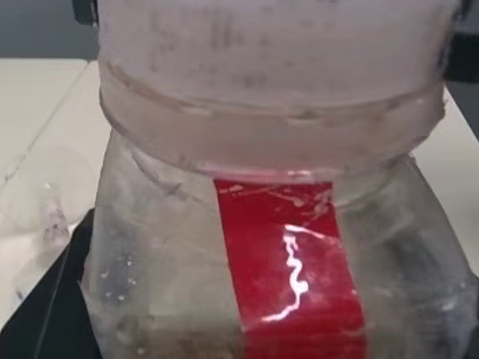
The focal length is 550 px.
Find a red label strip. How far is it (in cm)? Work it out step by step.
Position in the image: (297, 294)
Opposite edges: (244, 341), (362, 326)
Size in the image = √((362 − 244)² + (341 − 326)²) = 119 px
True size ≈ 1.2 cm
Depth = focal length × true size / size in the image = 550 × 1.2 / 119 = 5.5 cm
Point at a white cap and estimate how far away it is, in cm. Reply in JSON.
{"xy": [262, 36], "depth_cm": 5.3}
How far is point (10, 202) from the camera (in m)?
0.398
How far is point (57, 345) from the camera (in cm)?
6.1
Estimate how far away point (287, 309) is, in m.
0.056
